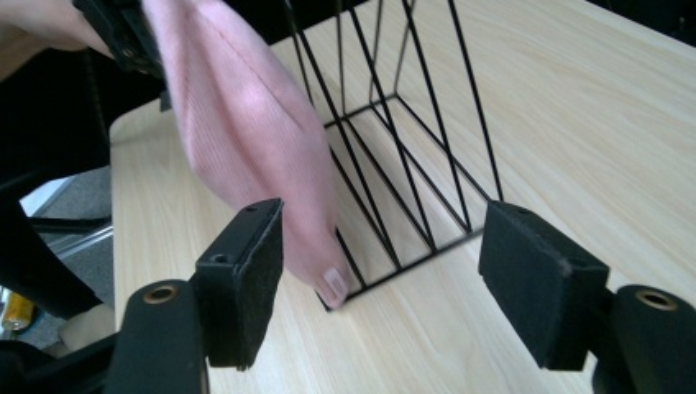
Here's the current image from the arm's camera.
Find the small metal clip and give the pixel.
not visible
What's the distance from my viewpoint to point x=304, y=133?
roughly 19.1 cm
